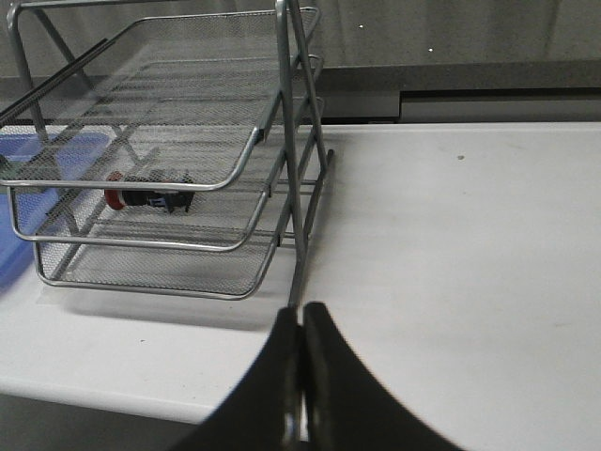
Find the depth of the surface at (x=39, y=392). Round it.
43 centimetres or so.

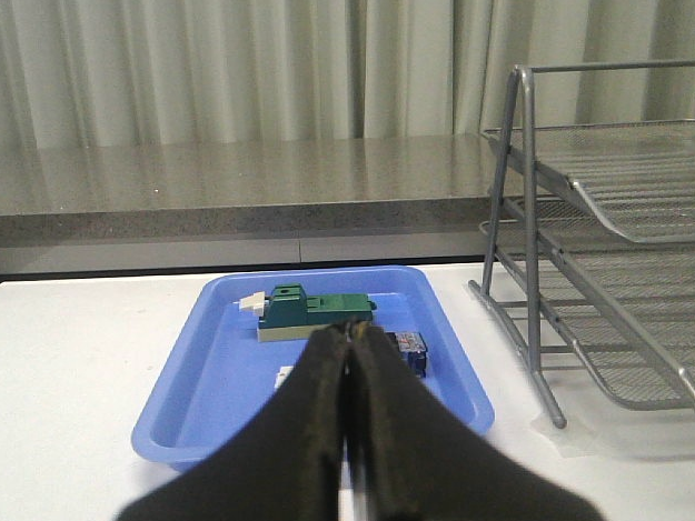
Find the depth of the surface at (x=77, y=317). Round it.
65 centimetres or so.

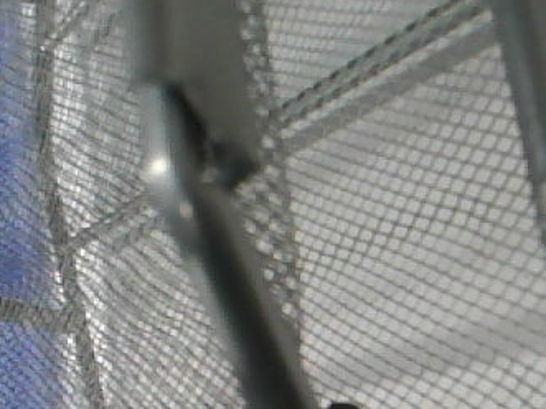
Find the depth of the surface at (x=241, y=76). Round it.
7 centimetres or so.

